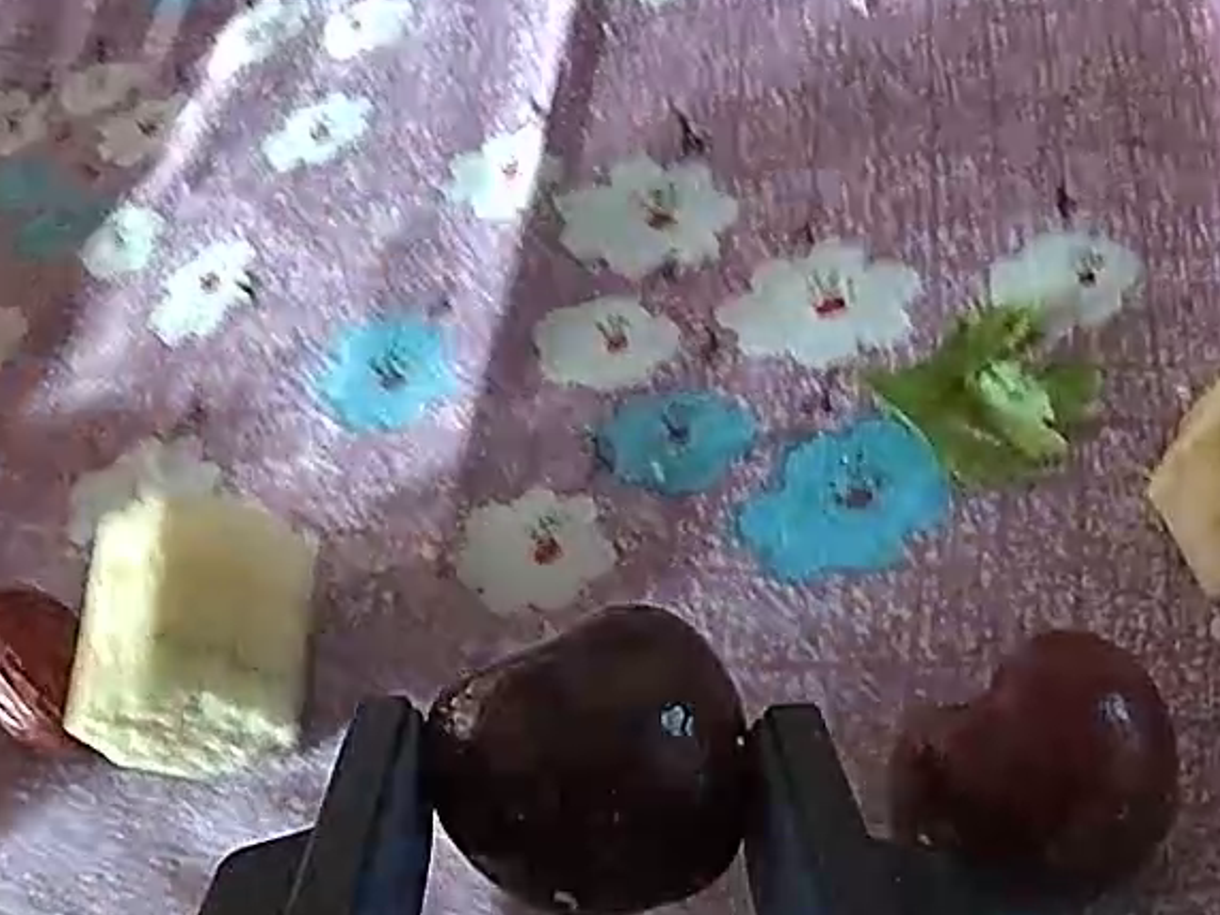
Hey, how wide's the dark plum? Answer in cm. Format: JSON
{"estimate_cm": 3}
